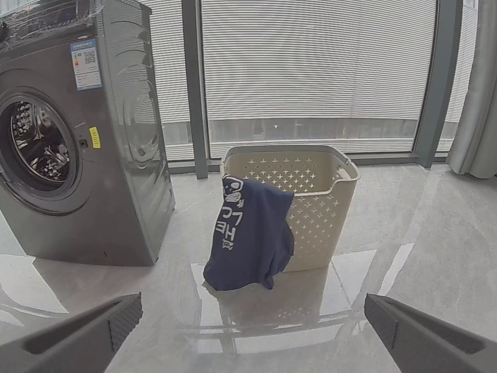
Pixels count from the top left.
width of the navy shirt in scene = 23cm.
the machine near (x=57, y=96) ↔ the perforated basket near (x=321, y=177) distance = 85cm.
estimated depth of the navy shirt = 60cm.
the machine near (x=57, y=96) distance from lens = 48cm.
